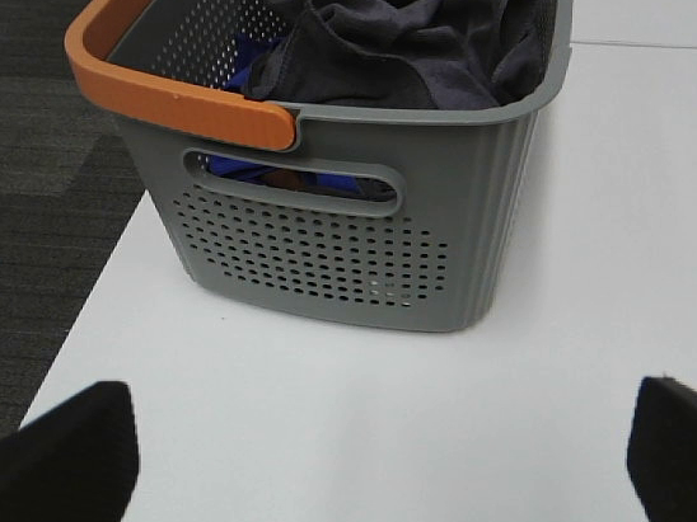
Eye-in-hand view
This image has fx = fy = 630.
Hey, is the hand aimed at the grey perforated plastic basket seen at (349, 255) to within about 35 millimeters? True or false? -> False
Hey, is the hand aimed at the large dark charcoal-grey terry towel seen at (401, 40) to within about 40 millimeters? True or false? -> False
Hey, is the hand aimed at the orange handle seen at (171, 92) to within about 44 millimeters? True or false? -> False
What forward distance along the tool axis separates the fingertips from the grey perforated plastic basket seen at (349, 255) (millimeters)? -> 250 millimeters
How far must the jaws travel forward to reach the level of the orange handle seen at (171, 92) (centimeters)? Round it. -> 21 centimeters
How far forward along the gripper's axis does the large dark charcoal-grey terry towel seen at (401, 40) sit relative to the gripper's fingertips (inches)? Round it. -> 17 inches
